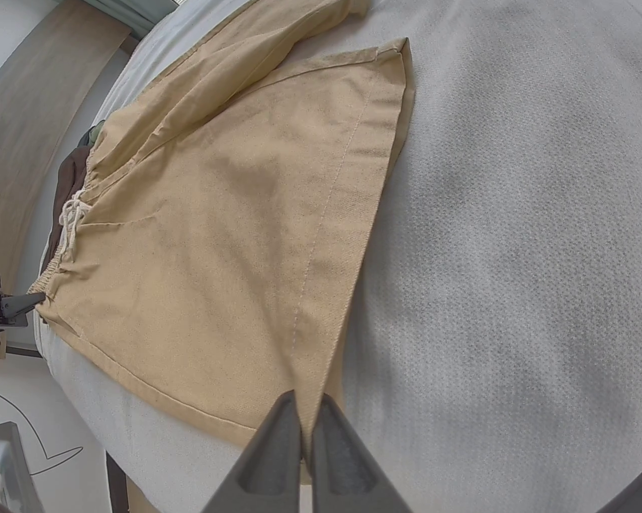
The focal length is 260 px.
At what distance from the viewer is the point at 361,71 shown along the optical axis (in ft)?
0.484

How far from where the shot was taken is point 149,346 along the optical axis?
172 millimetres

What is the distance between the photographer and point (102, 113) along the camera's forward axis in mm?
653

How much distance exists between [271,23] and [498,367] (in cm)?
36.3

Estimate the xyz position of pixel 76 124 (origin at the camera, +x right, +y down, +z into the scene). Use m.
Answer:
(-0.943, -0.519, 0.692)

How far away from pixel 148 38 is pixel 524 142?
4.579ft

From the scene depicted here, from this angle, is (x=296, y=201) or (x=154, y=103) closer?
(x=296, y=201)

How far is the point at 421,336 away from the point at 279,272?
7.3cm

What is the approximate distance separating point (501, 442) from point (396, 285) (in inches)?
3.17

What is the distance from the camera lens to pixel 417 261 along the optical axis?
115mm

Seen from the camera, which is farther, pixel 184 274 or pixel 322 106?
pixel 184 274

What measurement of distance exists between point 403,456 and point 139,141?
390 millimetres

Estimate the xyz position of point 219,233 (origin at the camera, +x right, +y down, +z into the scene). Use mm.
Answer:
(-69, -15, 169)

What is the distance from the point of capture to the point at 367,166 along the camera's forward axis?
0.124 meters

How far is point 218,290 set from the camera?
0.158m

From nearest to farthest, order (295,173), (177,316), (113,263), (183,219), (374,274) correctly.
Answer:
(374,274) < (295,173) < (177,316) < (183,219) < (113,263)

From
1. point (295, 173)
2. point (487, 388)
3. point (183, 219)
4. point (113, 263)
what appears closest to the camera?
point (487, 388)

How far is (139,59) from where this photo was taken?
0.689 metres

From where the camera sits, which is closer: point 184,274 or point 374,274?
point 374,274

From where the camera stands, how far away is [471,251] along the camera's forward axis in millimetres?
104

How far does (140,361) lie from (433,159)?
244 millimetres

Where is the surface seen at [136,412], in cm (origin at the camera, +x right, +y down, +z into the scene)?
(-17.1, 14.8, 18.7)

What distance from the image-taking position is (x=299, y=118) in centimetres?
16.0
